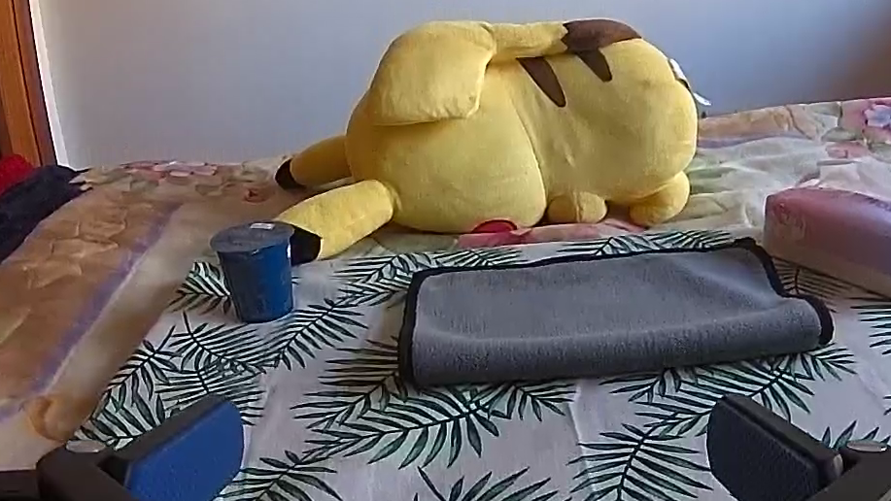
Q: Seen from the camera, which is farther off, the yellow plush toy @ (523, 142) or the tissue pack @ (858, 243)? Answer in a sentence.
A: Of the pair the yellow plush toy @ (523, 142) and the tissue pack @ (858, 243), the one farther out is the yellow plush toy.
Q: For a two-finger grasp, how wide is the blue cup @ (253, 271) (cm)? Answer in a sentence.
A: To fit around the blue cup @ (253, 271), the fingers should spread 5.4 cm.
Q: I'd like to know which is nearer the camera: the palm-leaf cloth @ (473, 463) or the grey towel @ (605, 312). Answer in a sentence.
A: Comparing the palm-leaf cloth @ (473, 463) with the grey towel @ (605, 312), the nearer to the camera is the palm-leaf cloth.
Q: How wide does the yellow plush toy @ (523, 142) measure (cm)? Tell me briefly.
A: In reality, the yellow plush toy @ (523, 142) is 22.4 cm wide.
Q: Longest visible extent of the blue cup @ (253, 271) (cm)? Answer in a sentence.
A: Measured along its longest side, the blue cup @ (253, 271) is about 7.9 cm.
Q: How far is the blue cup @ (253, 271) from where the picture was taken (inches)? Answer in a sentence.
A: From where the picture was taken, the blue cup @ (253, 271) is about 21.3 in away.
